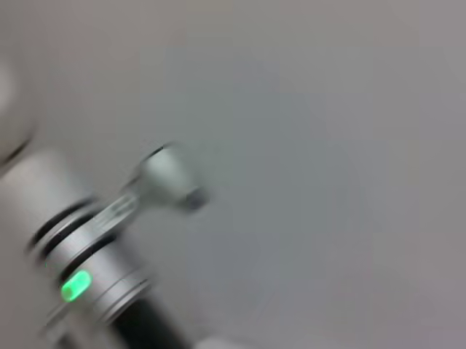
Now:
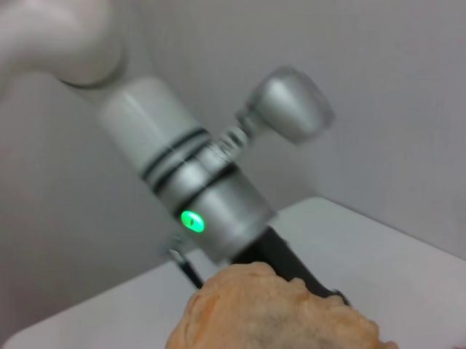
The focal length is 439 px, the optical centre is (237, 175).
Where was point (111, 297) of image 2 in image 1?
out of view
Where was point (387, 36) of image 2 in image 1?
[260, 182]
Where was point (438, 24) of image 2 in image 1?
[294, 173]
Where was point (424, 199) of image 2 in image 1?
[306, 320]
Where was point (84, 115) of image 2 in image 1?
out of view
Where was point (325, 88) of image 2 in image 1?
[217, 226]
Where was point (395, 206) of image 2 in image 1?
[284, 331]
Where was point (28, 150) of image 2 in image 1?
out of view
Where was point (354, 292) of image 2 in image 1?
out of view
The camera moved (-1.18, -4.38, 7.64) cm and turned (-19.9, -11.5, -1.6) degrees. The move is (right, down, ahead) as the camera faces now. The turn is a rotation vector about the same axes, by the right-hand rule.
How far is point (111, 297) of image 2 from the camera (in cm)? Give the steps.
In image 1: out of view, so can't triangulate
Depth ≈ 69.7 cm
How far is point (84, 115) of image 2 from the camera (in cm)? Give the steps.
In image 1: out of view, so can't triangulate
Depth ≈ 95.5 cm
